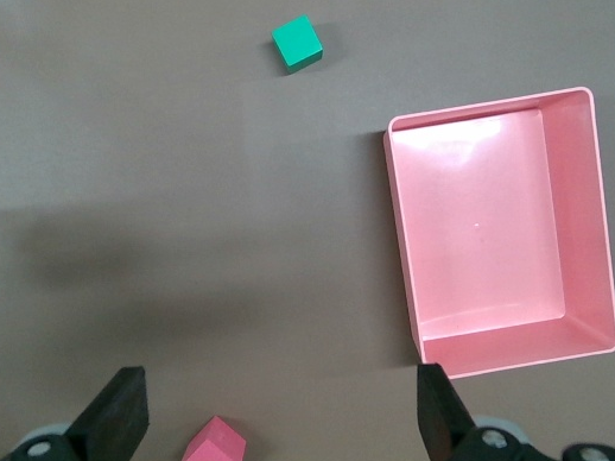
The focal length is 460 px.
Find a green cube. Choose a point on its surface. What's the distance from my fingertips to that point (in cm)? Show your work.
Where the fingertips would meet: at (282, 371), depth ≈ 16.4 cm
Green cube: at (298, 42), depth ≈ 57.0 cm
Ahead = object depth - fingertip depth = 57.0 - 16.4 = 40.6 cm
Right of the fingertips ≈ -0.7 cm
Down from the fingertips ≈ -26.0 cm
Straight-line distance = √(ahead² + right² + down²) = √(40.6² + (-0.7)² + (-26.0)²) = 48.2 cm
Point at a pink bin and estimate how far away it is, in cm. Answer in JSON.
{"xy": [495, 181], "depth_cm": 62.8}
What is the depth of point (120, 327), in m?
0.648
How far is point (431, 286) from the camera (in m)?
0.642
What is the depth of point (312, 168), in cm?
62.9
